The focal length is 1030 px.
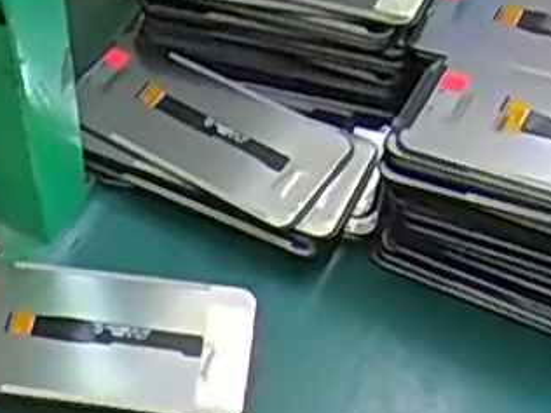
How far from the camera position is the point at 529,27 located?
56.6 cm

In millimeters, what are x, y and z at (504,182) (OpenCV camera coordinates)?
(103, -11, 480)

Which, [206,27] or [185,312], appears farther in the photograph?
[206,27]

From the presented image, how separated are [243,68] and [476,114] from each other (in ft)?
0.468

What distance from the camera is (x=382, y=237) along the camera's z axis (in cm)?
55.3

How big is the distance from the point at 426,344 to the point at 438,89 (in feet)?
0.416

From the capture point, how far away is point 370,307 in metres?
0.533

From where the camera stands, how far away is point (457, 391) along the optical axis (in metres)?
0.509

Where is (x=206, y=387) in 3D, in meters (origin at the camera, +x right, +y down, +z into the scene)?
(-0.032, 0.084, 0.472)

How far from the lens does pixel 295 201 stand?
0.536m

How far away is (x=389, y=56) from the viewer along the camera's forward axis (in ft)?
1.842

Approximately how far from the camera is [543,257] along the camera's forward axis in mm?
498

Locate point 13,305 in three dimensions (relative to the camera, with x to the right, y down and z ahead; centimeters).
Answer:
(-12.8, 4.8, 49.2)

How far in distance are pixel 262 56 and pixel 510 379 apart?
0.218m

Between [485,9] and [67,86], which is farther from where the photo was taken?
[485,9]

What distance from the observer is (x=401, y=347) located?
52.1 centimetres

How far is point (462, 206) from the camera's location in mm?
499

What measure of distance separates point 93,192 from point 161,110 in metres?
0.060

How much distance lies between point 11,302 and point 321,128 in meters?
0.190

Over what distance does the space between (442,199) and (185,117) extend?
6.00 inches
